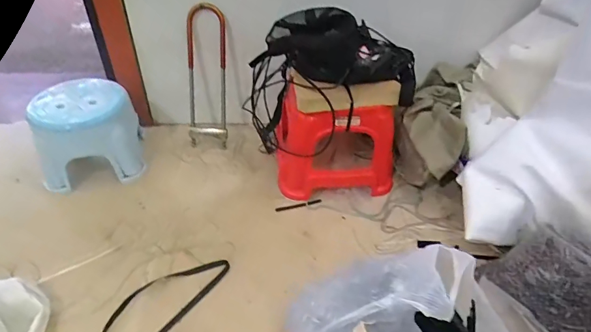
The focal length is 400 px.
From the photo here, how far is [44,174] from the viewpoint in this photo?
1.02 metres

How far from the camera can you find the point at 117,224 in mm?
980

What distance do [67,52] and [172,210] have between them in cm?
143.4

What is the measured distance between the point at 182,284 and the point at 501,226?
73.5cm

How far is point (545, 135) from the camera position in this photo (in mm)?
1007

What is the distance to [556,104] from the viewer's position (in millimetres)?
990

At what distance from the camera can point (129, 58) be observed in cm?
115.0

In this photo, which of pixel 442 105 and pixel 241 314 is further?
pixel 442 105

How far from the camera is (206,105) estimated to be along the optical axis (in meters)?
1.26

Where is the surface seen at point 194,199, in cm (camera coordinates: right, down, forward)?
(-26.8, 8.9, 105.9)

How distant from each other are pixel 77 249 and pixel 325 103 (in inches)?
26.14

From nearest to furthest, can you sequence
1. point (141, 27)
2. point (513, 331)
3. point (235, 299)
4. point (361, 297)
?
point (361, 297) → point (513, 331) → point (235, 299) → point (141, 27)

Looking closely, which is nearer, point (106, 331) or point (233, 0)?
point (106, 331)

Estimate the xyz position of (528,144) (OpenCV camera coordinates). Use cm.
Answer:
(59.8, -5.6, 102.1)

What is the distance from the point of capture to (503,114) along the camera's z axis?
3.597 feet

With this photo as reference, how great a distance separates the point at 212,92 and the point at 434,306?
0.93 m

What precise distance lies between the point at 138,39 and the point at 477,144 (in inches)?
38.35

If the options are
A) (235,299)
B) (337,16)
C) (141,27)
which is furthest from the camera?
(141,27)

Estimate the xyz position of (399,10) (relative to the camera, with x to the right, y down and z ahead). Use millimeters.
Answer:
(238, -356, 911)

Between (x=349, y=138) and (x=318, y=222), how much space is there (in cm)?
28.4

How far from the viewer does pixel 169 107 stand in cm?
124.7

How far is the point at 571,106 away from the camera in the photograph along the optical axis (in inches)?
38.30

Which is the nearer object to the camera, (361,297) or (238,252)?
(361,297)
